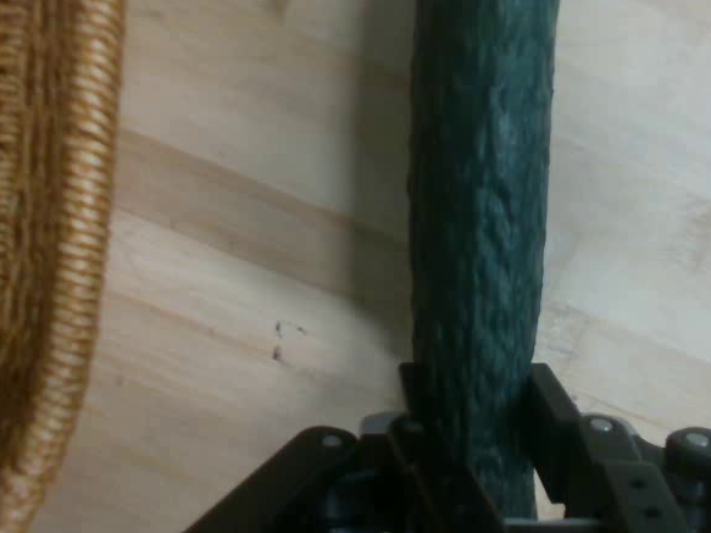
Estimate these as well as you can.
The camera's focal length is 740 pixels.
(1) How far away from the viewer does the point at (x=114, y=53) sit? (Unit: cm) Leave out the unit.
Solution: 17.2
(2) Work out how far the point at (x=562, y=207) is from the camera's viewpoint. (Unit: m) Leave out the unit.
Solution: 0.220
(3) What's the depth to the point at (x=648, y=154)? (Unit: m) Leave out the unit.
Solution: 0.218
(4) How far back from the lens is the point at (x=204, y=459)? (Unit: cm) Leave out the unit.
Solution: 24.6
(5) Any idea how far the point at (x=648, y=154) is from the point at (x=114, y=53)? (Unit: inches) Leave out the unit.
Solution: 5.9
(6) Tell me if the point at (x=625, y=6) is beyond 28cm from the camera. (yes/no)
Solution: no
